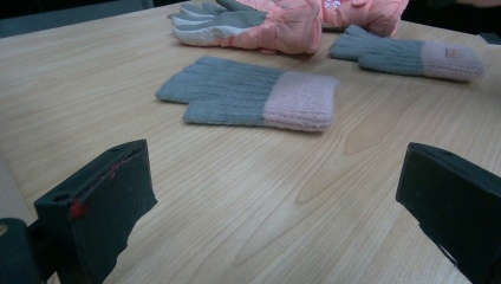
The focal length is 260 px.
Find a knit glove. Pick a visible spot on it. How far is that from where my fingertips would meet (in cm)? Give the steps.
Where the fingertips would meet: at (272, 159), depth ≈ 11.4 cm
Knit glove: at (235, 94), depth ≈ 22.9 cm
Forward = object depth - fingertip depth = 22.9 - 11.4 = 11.5 cm
Right of the fingertips ≈ -2.3 cm
Down from the fingertips ≈ -5.0 cm
Total distance = √(forward² + right² + down²) = √(11.5² + (-2.3)² + (-5.0)²) = 12.7 cm
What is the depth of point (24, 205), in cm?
14.4
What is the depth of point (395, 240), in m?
0.134
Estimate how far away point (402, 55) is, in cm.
28.7
